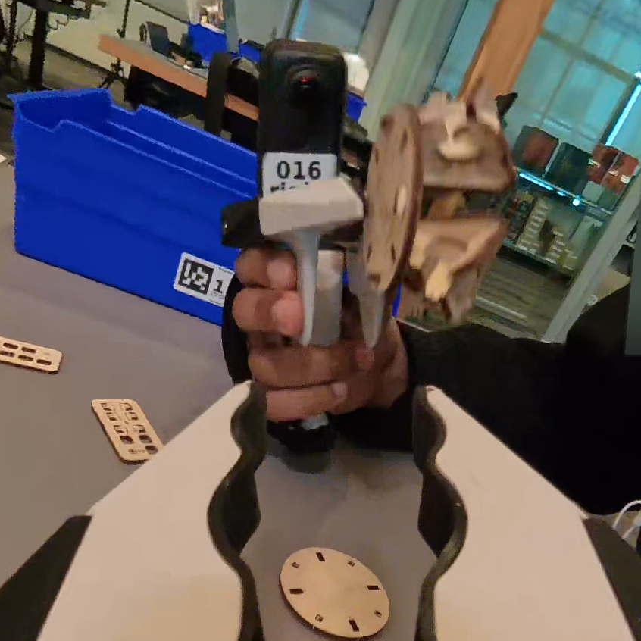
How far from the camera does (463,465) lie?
102mm

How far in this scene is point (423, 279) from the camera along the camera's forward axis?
17.8cm

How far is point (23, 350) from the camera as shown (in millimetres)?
354

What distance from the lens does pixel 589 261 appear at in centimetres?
402.3

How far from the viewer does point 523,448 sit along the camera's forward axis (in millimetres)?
416

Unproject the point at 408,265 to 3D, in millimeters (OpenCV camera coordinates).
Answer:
(26, -13, 178)

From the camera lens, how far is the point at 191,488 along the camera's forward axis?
9.7 cm

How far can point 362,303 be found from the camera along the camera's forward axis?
0.885 feet

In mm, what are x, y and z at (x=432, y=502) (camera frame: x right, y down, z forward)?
(20, 32, 101)

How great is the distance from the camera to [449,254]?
175 mm
